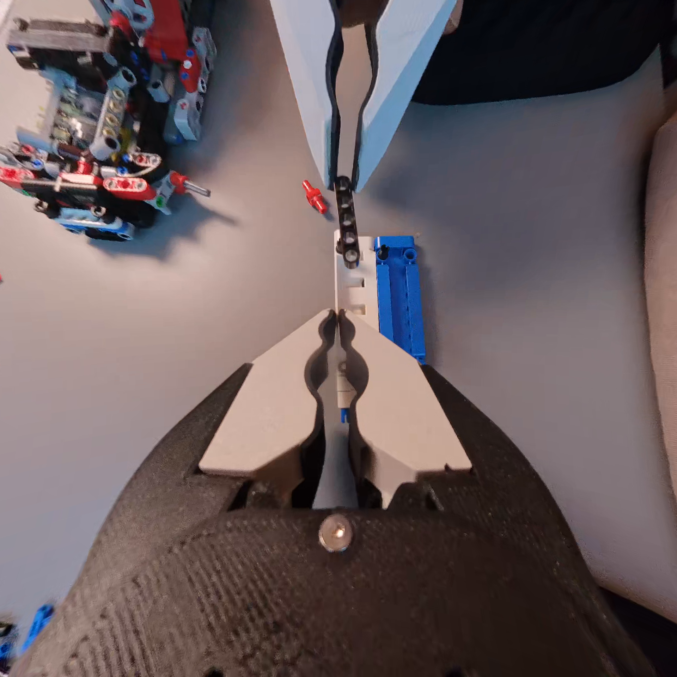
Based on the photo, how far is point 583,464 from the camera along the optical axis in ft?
0.494

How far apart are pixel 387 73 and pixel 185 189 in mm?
138

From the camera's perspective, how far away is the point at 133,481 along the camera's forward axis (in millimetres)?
61

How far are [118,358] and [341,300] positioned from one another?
0.443 feet

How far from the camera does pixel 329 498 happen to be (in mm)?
152

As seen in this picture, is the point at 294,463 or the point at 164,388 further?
the point at 164,388

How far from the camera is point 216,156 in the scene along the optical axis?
0.609ft

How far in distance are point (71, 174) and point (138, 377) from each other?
0.116 metres

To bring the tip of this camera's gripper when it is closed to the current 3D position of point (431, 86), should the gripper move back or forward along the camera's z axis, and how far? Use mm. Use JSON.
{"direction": "forward", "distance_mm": 27}

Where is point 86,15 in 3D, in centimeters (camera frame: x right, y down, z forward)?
(-18.1, -23.2, 20.4)

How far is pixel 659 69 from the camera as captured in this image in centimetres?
18.7

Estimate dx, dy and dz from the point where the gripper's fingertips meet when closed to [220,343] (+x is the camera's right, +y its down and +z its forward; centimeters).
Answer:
(-6.9, 1.8, 1.4)

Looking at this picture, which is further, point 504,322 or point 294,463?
point 504,322

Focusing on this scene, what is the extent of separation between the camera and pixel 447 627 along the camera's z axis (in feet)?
0.132

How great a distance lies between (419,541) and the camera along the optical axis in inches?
1.94

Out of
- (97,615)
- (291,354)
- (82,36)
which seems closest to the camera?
(97,615)

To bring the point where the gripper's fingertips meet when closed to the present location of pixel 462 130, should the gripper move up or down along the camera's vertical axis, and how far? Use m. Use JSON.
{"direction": "up", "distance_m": 0.121}

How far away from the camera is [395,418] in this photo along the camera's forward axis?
0.077m

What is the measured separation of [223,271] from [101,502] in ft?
0.472

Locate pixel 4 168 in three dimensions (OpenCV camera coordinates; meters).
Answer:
(-0.183, -0.093, 0.155)

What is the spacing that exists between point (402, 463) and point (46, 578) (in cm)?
21.1

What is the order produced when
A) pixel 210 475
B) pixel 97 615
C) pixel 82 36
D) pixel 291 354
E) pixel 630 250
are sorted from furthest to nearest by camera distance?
pixel 630 250 > pixel 82 36 > pixel 291 354 > pixel 210 475 > pixel 97 615

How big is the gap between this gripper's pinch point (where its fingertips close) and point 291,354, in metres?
0.058

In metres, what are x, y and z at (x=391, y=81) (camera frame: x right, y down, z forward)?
(0.019, -0.092, 0.101)

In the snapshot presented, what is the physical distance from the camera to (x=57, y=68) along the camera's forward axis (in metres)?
0.152

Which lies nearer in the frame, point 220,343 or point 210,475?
point 210,475

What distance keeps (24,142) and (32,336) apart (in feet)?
0.343
